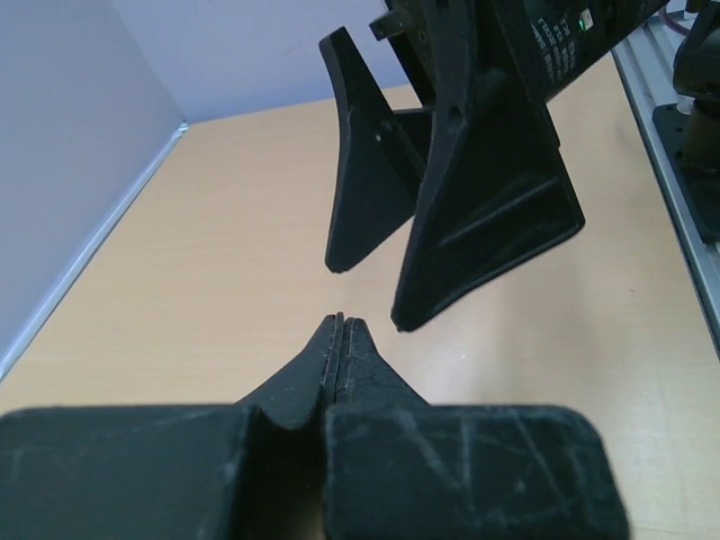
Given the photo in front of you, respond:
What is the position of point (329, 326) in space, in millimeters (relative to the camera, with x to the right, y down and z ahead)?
(-10, 15, 132)

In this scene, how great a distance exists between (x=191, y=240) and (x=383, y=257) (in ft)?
0.91

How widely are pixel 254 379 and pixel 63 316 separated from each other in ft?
1.05

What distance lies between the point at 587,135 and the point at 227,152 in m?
0.53

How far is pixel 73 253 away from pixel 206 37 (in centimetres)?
40.7

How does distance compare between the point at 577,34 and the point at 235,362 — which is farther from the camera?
the point at 235,362

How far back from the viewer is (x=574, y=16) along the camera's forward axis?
0.17 m

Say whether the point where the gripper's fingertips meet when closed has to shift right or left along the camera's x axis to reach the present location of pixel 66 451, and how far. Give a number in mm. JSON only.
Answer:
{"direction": "left", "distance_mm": 16}

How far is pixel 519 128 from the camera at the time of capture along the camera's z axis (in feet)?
0.52

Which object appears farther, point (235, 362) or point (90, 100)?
point (90, 100)

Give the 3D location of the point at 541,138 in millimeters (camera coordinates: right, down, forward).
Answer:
(64, -49, 157)

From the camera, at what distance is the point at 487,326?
1.234 feet

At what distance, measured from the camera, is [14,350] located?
54.1 cm

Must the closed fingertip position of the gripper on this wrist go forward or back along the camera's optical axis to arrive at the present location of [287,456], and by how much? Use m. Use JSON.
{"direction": "back", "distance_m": 0.103}

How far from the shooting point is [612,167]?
456 millimetres

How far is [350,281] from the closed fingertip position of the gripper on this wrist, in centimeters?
30.5

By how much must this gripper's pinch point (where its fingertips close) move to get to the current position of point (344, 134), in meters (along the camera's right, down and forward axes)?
(-0.004, -0.090, 0.080)

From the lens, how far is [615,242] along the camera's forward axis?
0.39m

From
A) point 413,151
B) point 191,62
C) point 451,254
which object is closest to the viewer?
point 451,254

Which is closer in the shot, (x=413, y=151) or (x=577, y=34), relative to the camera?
(x=577, y=34)

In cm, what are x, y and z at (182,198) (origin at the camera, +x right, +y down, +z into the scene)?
(-27.3, -11.8, 66.2)

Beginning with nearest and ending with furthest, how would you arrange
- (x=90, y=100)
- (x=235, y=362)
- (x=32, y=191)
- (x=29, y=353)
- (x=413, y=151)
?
1. (x=413, y=151)
2. (x=235, y=362)
3. (x=29, y=353)
4. (x=32, y=191)
5. (x=90, y=100)

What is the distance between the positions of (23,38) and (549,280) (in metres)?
0.71

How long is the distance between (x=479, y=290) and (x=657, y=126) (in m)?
0.27

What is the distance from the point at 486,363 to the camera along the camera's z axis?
0.35 meters

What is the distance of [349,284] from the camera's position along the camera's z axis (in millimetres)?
453

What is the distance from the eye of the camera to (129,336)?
0.49 meters
